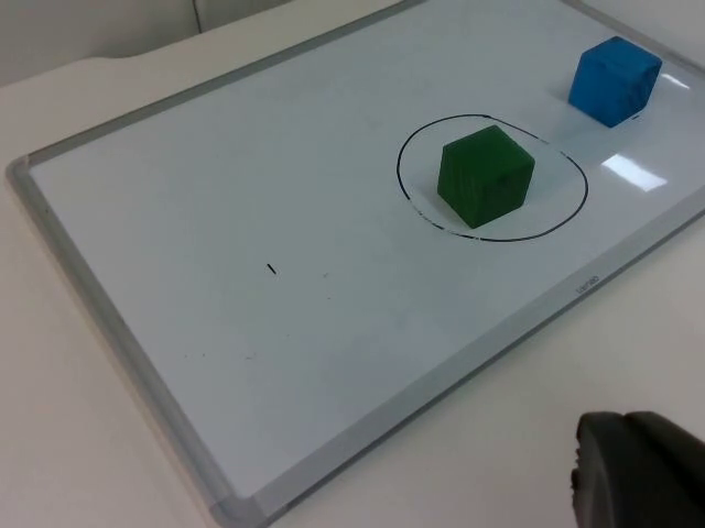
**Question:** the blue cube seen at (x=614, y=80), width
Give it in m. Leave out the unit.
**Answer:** 0.070

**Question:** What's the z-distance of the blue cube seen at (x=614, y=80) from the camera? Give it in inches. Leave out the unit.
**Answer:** 22.3

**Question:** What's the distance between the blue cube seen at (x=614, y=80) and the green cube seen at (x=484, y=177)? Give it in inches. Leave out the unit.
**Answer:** 6.9

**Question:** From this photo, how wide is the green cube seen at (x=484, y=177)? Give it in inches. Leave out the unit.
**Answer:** 2.9

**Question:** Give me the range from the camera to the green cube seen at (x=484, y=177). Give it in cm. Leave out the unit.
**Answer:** 48.4

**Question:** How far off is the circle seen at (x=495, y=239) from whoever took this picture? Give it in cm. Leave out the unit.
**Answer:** 51.3

